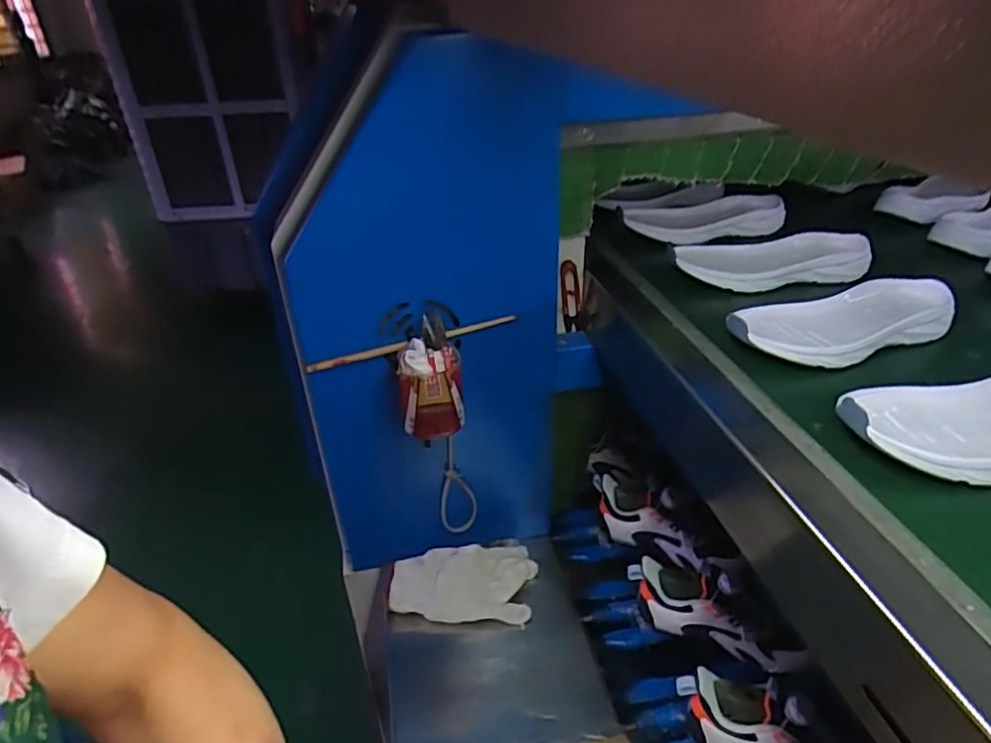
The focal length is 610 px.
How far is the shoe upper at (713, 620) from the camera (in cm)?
72.4
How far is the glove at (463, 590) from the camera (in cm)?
76.9
